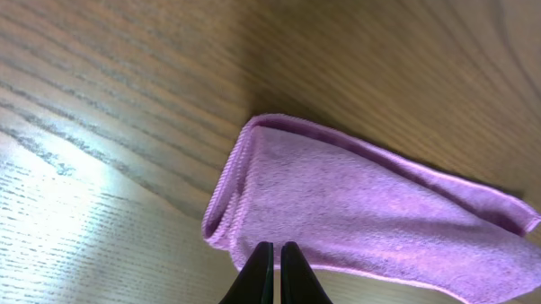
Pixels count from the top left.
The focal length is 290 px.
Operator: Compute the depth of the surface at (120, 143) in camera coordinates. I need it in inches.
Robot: Somewhere near 6.8 inches.
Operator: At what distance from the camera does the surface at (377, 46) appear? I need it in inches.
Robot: Somewhere near 7.9 inches.
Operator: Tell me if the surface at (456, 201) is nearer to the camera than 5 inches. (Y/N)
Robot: N
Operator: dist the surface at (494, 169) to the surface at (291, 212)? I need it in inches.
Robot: It's about 8.3 inches.
